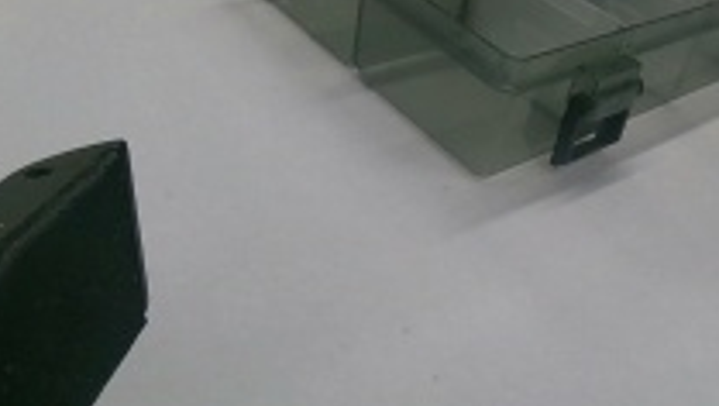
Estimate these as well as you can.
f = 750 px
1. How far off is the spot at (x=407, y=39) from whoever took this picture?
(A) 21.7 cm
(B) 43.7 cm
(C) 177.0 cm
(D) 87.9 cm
A
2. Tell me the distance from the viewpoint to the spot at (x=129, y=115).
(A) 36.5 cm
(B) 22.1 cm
B
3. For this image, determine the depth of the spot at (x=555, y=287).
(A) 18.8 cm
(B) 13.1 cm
A
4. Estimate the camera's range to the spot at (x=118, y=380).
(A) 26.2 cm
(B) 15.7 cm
B
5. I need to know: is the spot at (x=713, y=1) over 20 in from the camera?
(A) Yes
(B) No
B
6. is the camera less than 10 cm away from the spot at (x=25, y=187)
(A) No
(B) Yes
B
